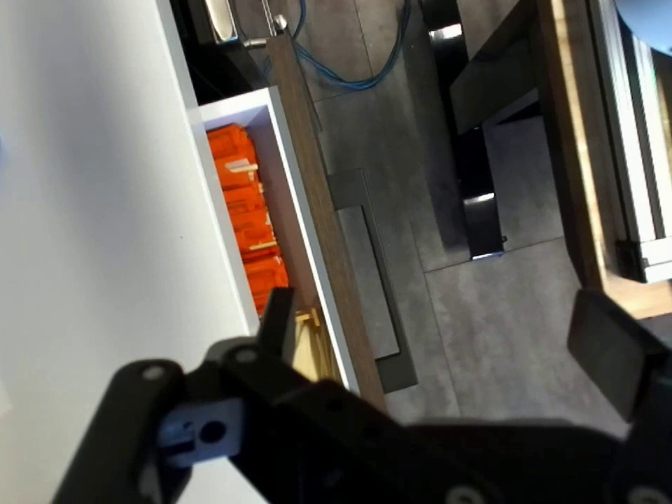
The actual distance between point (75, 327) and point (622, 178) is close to 18.7 inches.
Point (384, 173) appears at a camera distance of 48.2 inches.
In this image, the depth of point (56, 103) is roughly 14.5 inches.
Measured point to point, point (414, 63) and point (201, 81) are 33.9 inches apart.
